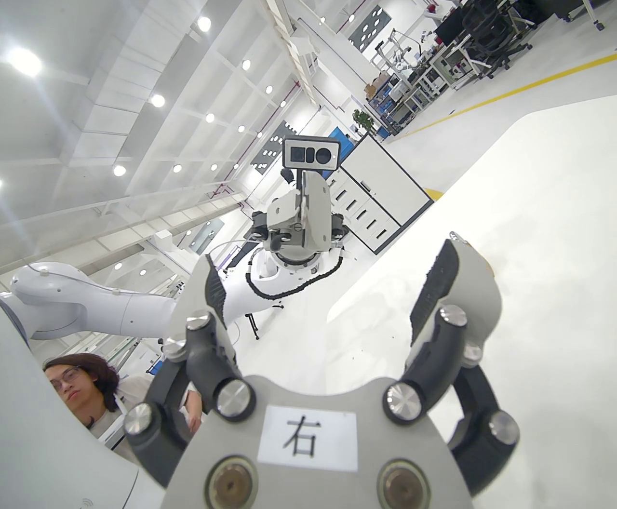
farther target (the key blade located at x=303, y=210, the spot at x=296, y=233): the spot at x=296, y=233
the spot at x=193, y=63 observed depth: 11 feet
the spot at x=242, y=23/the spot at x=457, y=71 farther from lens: the spot at x=457, y=71
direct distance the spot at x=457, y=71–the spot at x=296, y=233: 19 feet
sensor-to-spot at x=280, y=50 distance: 16 feet
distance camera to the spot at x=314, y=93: 19 feet
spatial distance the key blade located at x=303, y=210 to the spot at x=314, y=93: 22 feet
